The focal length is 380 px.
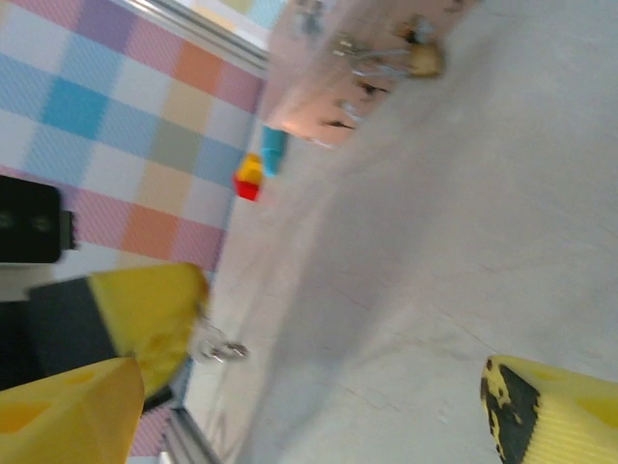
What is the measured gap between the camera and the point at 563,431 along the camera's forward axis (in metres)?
0.065

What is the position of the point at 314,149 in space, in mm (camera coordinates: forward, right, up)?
(480, 12, 106)

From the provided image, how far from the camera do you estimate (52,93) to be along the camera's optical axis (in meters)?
0.638

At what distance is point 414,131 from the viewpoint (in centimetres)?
32.5

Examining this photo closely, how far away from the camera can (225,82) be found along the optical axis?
2.614ft

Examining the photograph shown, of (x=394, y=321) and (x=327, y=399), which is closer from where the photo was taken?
(x=394, y=321)

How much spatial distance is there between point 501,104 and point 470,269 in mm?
115

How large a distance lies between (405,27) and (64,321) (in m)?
0.321

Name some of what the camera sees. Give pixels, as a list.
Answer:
- tiny grey metal key (217,346)

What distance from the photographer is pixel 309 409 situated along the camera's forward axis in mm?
344

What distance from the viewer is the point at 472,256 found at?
24.3 cm

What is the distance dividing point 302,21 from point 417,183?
217mm

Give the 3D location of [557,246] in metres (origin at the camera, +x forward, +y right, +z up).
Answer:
(0.201, 0.135, -0.007)

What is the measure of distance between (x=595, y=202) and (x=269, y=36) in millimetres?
419

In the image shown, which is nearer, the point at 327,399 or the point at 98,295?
the point at 98,295

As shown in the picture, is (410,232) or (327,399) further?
(327,399)

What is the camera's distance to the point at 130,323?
0.136 meters

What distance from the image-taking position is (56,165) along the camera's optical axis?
63.4 cm
